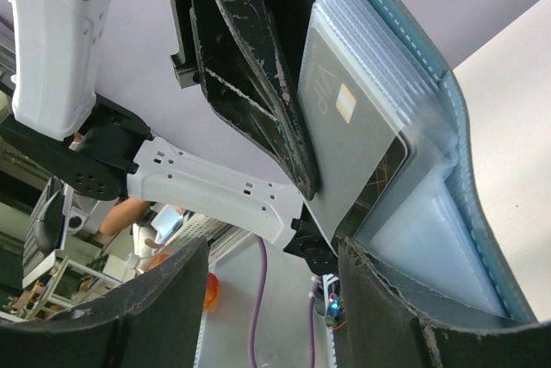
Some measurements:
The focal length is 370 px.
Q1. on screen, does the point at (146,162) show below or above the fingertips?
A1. The point at (146,162) appears above the fingertips in the picture.

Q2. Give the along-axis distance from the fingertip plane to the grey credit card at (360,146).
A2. 0.9 centimetres from the fingertips.

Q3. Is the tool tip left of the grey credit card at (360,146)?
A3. Yep.

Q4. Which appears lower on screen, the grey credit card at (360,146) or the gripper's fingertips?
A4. In the 2D image, the gripper's fingertips appear lower than the grey credit card at (360,146).

